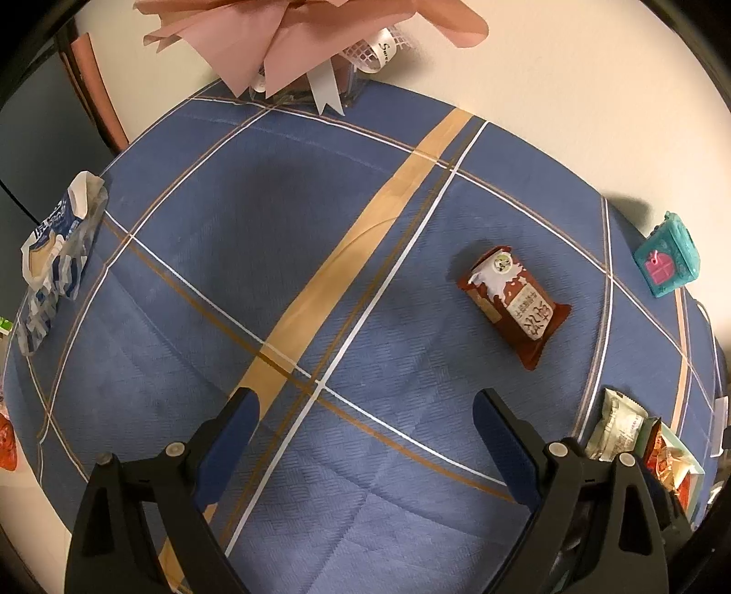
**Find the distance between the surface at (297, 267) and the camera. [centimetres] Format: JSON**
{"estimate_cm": 19.5}

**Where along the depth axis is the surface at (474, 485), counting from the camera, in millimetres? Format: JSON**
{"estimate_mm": 151}

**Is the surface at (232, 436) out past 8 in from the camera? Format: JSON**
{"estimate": false}

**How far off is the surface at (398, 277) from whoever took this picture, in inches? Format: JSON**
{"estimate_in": 7.8}

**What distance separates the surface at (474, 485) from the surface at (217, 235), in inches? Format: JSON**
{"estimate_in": 10.6}

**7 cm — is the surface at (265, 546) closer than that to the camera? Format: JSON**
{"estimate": false}

